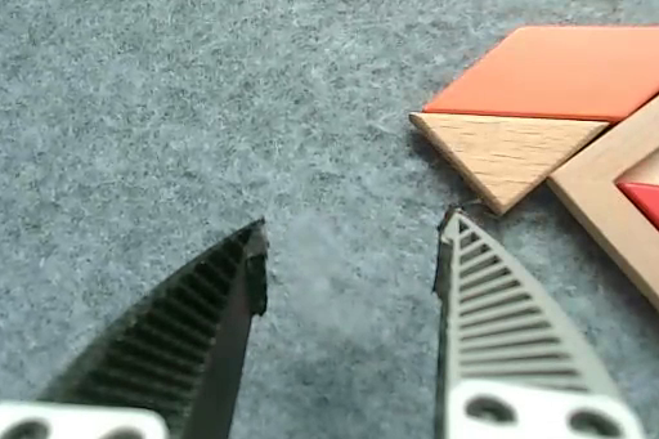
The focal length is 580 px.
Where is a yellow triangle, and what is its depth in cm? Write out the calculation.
Position in the image: (502, 155)
Endpoints: (504, 212), (509, 118)
Apparent size = sqrt((509 - 504)**2 + (212 - 118)**2) = 94 px
True size ~ 2.3 cm
Distance = focal length * true size / apparent size = 580 * 2.3 / 94 = 14.2 cm
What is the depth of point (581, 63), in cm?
14.7
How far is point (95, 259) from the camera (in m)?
0.171
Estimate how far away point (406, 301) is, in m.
0.148
